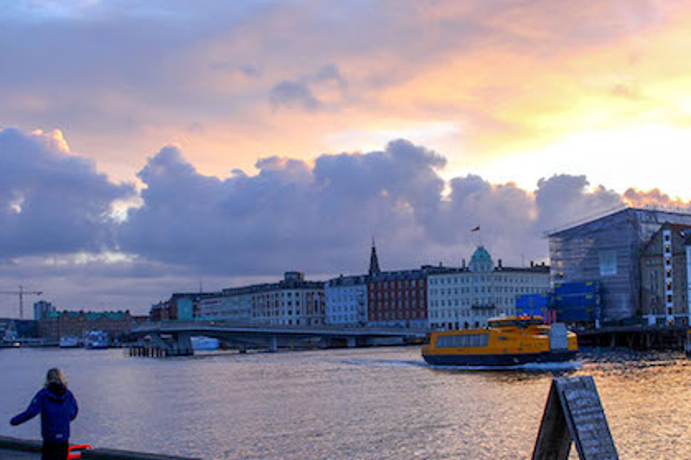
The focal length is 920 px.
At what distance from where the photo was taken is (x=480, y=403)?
41.1 m

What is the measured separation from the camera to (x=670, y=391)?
1750 inches

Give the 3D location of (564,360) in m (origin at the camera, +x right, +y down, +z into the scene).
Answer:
(17.62, 10.48, 72.33)

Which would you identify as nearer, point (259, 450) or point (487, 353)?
point (259, 450)

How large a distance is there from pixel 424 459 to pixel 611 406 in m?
16.9

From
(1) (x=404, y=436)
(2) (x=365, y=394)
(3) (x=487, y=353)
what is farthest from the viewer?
(3) (x=487, y=353)

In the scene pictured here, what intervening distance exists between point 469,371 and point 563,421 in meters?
62.0

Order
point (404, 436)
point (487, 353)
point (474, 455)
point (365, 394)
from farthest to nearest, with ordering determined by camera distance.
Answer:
point (487, 353)
point (365, 394)
point (404, 436)
point (474, 455)

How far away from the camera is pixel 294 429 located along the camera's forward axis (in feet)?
107

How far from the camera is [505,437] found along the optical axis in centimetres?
2725

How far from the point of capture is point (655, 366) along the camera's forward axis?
226 ft

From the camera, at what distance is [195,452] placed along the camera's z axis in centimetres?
2710

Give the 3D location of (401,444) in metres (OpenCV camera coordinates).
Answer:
(1.66, 6.34, 26.70)

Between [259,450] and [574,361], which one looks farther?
[574,361]

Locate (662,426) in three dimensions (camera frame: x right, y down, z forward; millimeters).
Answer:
(10417, 6455, 29295)

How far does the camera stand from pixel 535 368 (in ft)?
237

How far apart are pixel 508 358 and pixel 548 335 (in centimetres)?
468

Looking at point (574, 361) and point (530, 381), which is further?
point (574, 361)

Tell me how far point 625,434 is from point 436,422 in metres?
7.69

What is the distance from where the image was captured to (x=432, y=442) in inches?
1054

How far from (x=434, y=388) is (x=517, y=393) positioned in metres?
7.17

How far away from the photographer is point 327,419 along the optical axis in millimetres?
36085

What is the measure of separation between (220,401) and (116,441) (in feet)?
58.3
